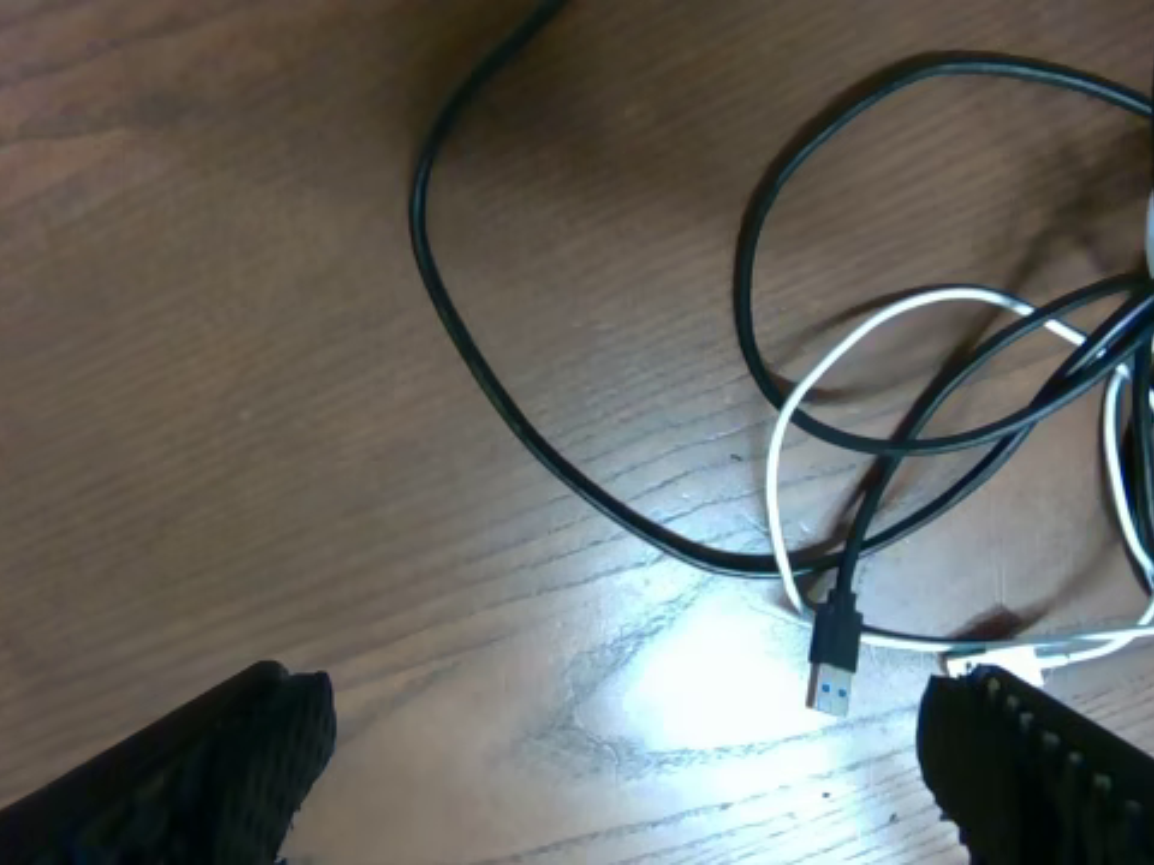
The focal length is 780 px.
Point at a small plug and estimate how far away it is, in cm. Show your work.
Pixel: (835, 625)
Edges: (825, 712), (843, 589)
Size in the image = sqrt((843 - 825)^2 + (712 - 589)^2) = 124 px
True size ≈ 3.5 cm
Distance = focal length * true size / size in the image = 780 * 3.5 / 124 = 22.0 cm
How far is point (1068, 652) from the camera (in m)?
0.248
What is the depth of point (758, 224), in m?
0.222
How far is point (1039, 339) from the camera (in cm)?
22.9
